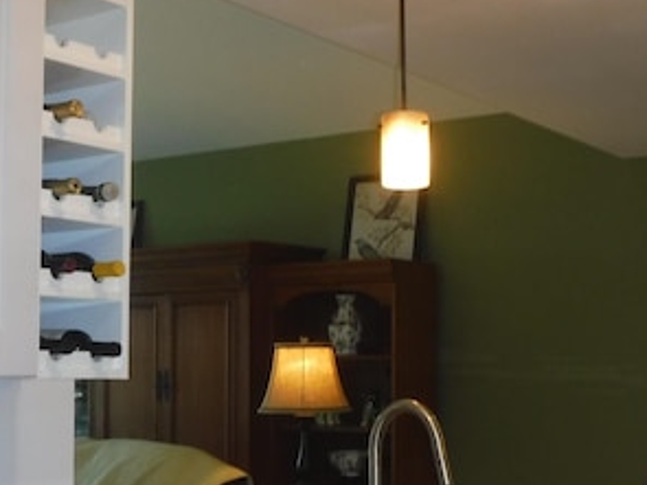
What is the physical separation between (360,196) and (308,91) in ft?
2.97

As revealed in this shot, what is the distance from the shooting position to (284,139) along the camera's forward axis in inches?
250

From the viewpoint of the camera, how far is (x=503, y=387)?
5514 mm

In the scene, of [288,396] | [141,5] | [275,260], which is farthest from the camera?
[275,260]

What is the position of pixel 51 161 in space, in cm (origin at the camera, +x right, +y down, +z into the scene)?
(-50, -15, 213)

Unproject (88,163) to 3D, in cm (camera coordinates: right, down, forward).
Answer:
(-43, -14, 212)

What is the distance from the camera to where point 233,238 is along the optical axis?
6.52 metres

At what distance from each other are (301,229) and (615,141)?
6.23 ft

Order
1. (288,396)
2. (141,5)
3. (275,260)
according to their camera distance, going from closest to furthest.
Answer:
(141,5)
(288,396)
(275,260)

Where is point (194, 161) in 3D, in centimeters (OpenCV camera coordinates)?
(-75, -46, 676)

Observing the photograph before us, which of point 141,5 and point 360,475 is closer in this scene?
point 141,5

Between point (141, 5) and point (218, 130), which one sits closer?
point (141, 5)

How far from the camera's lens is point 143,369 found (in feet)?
20.0

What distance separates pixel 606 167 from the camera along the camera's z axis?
17.6 ft

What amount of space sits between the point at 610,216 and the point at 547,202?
32 centimetres

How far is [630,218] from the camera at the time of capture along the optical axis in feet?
17.3

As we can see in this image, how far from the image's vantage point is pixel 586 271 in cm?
536

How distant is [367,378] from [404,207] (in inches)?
34.5

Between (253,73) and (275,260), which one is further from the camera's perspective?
(275,260)

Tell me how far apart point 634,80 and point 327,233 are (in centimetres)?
250

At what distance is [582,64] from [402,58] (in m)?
0.93

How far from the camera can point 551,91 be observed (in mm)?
4125

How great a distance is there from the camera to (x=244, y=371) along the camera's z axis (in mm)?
5703
